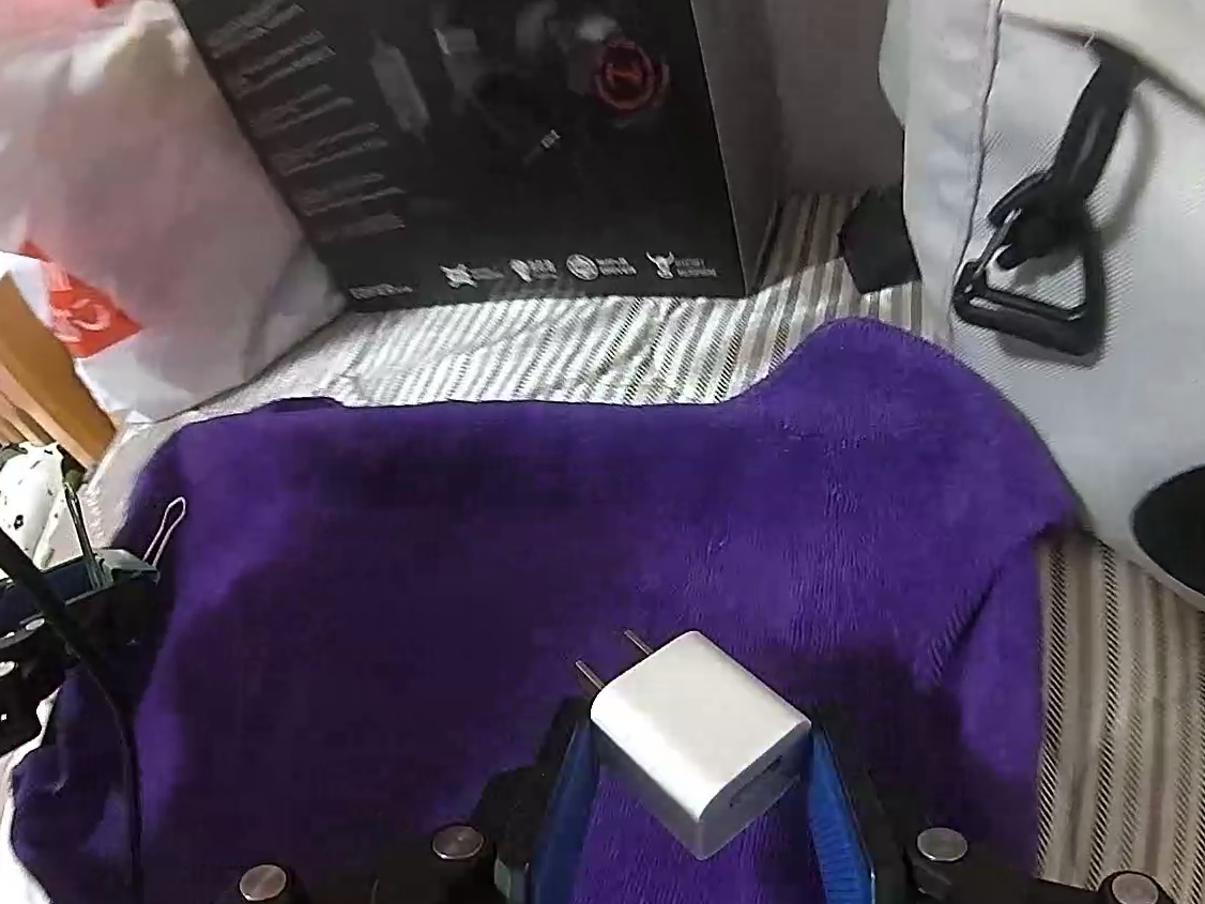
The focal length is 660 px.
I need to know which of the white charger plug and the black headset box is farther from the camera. black headset box
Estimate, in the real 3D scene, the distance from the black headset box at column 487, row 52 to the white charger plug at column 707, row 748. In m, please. 0.218
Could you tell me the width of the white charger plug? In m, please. 0.035
